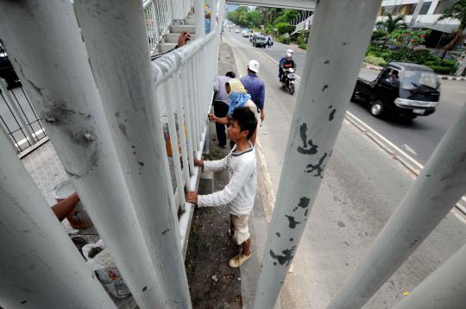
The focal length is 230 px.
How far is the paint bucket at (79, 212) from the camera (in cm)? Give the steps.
Edges: (60, 182), (83, 230)
Actual size ≈ 39.2 cm
Size in pixels = sqrt((83 - 60)^2 + (230 - 182)^2) = 53 px
Depth = focal length * actual size / size in pixels = 230 * 39.2 / 53 = 170.1 cm
